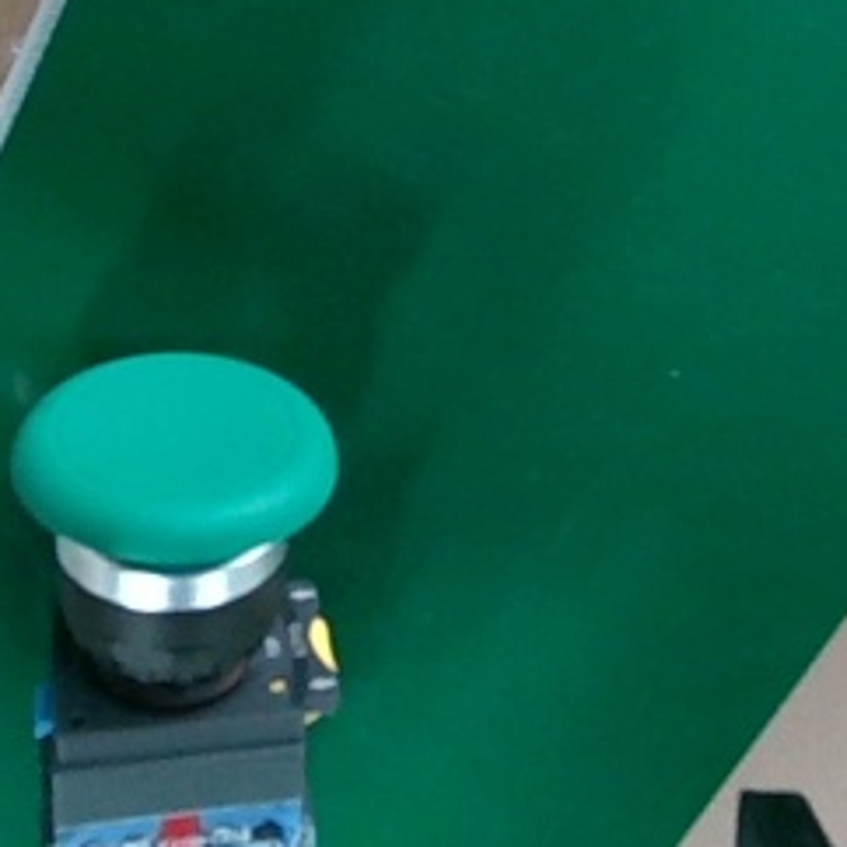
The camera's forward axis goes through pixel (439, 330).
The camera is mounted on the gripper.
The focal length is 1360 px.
Give the position of the green-capped button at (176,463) in the camera frame (x right, y down, z forward), in cm. Answer: (-2.8, 1.4, 14.3)
